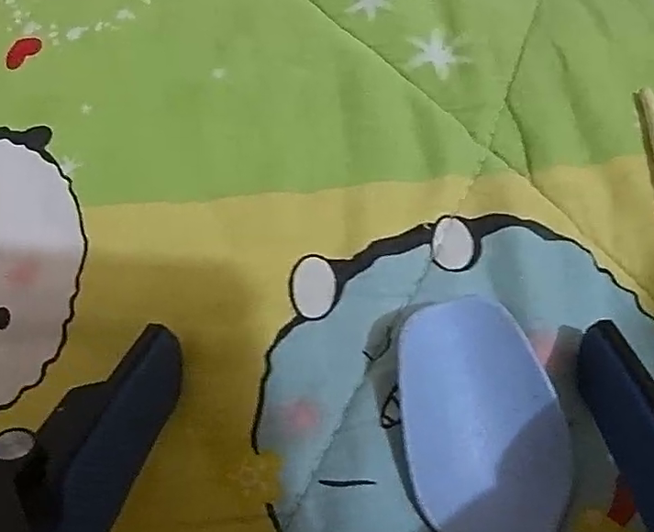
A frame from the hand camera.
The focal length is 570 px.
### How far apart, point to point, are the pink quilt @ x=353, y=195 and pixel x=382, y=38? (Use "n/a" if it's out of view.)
n/a

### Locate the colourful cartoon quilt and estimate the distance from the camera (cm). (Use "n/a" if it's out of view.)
x=194, y=75, 15.9 cm

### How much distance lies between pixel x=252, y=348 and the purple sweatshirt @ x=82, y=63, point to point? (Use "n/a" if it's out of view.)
n/a

